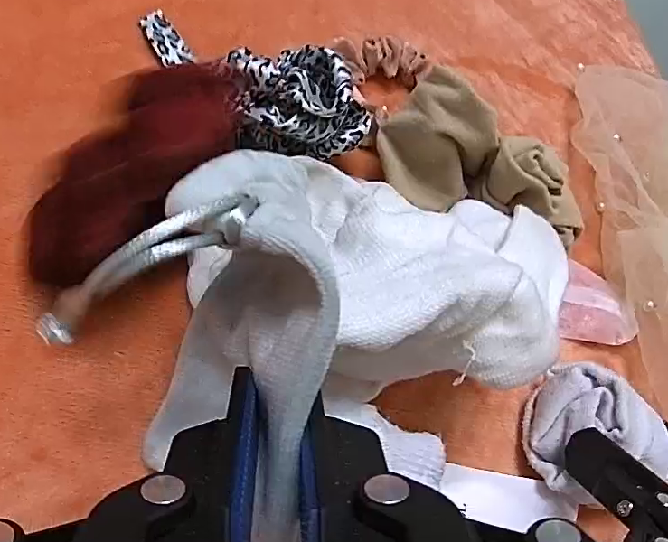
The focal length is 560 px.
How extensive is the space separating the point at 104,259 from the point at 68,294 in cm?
2.0

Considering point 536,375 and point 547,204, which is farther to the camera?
point 547,204

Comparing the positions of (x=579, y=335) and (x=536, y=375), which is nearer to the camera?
(x=536, y=375)

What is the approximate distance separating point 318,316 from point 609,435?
134 millimetres

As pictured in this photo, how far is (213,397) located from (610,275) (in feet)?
0.68

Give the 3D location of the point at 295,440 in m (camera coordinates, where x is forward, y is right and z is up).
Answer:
(0.107, -0.007, -0.034)

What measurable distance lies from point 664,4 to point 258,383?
1.76m

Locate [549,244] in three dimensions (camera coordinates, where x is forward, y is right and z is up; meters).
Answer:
(0.166, 0.068, 0.008)

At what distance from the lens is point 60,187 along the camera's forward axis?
0.15 m

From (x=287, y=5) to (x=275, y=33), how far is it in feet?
0.08

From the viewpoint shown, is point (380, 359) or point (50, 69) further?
point (50, 69)

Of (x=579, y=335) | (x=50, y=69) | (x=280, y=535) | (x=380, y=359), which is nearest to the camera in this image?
(x=280, y=535)

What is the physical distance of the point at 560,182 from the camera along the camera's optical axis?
19.9 cm

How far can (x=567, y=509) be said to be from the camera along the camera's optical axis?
0.640 ft

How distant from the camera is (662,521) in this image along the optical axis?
12.5 centimetres

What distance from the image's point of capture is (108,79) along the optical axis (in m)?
0.20

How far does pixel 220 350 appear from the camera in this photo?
126mm

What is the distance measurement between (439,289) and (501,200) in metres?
0.09

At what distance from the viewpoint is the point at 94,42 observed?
20.3cm

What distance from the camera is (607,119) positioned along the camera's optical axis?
27.4 cm

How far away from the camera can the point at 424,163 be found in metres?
0.20

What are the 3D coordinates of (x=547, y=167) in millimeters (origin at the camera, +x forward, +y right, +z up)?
(196, 81, 37)

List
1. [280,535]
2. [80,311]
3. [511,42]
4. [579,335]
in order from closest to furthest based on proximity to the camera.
[280,535]
[80,311]
[579,335]
[511,42]
